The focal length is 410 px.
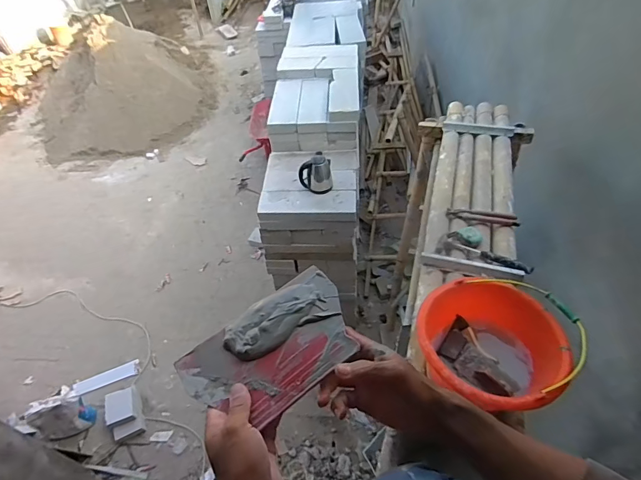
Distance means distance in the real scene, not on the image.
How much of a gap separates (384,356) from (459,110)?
65.71 inches

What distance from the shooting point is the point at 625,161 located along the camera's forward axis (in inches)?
52.69

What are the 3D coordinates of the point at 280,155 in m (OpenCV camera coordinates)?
(-0.265, -0.553, 2.680)

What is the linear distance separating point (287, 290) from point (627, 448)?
1763 mm

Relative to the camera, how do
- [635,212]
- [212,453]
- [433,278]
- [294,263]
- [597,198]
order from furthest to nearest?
[294,263] > [597,198] > [635,212] > [433,278] > [212,453]

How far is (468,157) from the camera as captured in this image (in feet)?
5.25

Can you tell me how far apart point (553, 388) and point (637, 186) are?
0.92 metres

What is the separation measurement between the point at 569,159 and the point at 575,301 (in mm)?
576

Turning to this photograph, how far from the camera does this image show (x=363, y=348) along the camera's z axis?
19.19 inches

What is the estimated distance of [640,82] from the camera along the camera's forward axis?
4.263 feet

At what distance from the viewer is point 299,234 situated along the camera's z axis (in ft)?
8.40

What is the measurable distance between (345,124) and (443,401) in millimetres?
2338

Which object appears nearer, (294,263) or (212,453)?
(212,453)

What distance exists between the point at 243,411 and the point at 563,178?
163.7cm

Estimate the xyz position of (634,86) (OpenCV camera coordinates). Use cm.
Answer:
(99.9, -48.9, 131.9)

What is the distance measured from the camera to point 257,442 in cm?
40.2

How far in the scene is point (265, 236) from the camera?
256.2 centimetres

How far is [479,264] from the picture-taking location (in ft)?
3.90

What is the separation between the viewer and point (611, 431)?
1624 millimetres

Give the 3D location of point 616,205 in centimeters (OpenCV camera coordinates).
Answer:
(99.5, -11.7, 139.5)

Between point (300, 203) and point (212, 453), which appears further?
point (300, 203)

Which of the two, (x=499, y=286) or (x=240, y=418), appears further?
(x=499, y=286)

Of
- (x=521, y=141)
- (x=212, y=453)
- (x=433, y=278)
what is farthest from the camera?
(x=521, y=141)
